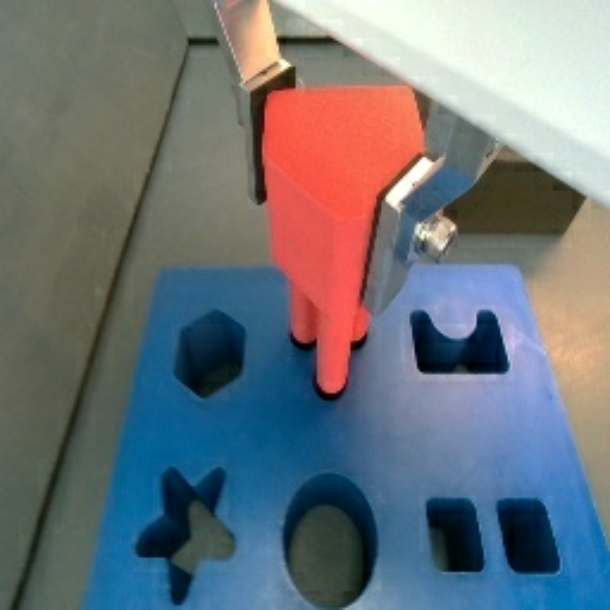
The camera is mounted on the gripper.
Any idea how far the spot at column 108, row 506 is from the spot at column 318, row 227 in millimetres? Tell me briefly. ~144mm
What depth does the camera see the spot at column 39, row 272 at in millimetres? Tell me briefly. Estimated at 249mm.
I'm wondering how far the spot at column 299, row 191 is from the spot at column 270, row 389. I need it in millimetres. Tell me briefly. Somewhere around 102mm.
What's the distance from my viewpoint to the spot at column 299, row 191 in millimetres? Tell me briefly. 119mm.
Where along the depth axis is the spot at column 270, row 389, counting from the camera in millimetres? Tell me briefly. Roughly 200mm.
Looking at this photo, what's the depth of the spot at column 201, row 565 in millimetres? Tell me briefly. The camera is 164mm from the spot at column 201, row 565.
